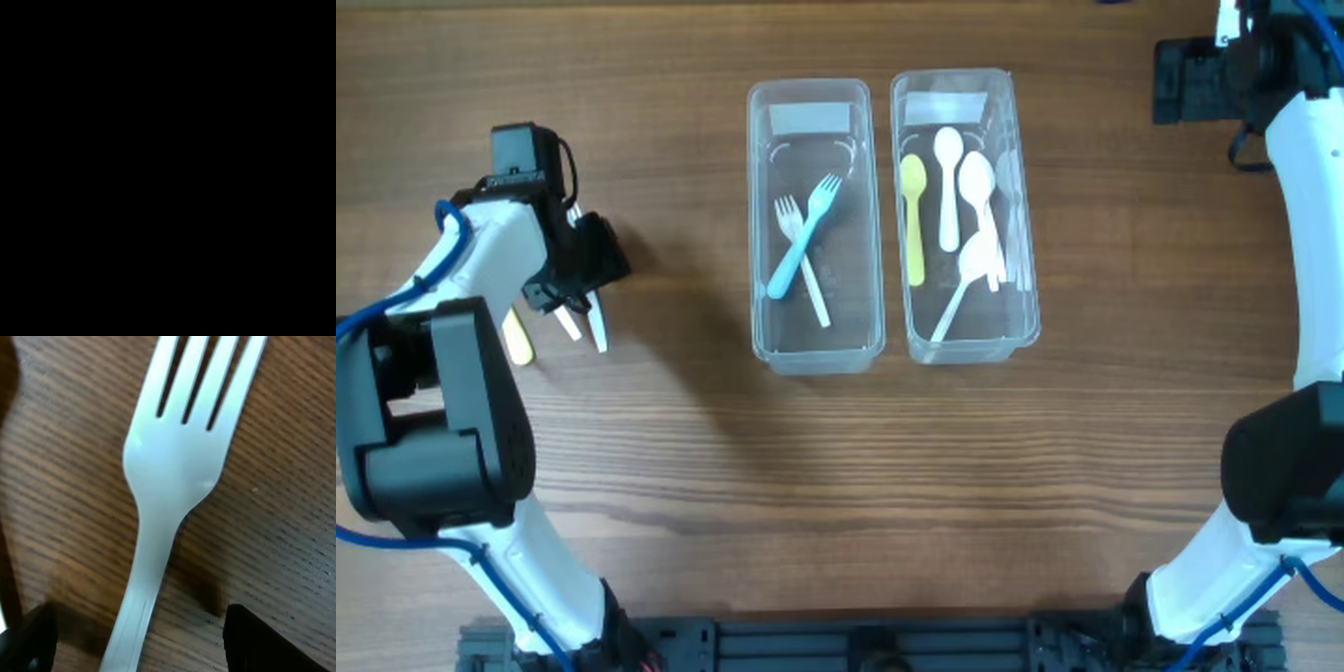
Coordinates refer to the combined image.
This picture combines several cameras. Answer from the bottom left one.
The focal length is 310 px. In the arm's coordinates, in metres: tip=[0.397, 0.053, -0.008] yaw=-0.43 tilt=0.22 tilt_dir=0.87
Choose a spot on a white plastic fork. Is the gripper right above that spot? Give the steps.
White plastic fork: pixel (171, 461)
Spot straight below the gripper: (139, 612)
Gap right in the picture ≈ 0.009 m
Gap up in the picture ≈ 0.048 m
Picture right, in the arm's axes = (cos(yaw), sin(yaw)) = (cos(-0.43), sin(-0.43)) = (0.909, -0.417)
Picture up, in the arm's axes = (-sin(yaw), cos(yaw)) = (0.417, 0.909)
Move = gap right × picture right + gap up × picture up = 0.009 × (0.909, -0.417) + 0.048 × (0.417, 0.909) = (0.028, 0.040) m
Goal = tip + move = (0.397, 0.053) + (0.028, 0.040) = (0.425, 0.093) m
Distance to move = √(0.028² + 0.040²) = 0.049 m
Lined up (within 0.02 m)? 0.049 ≥ 0.02, so no
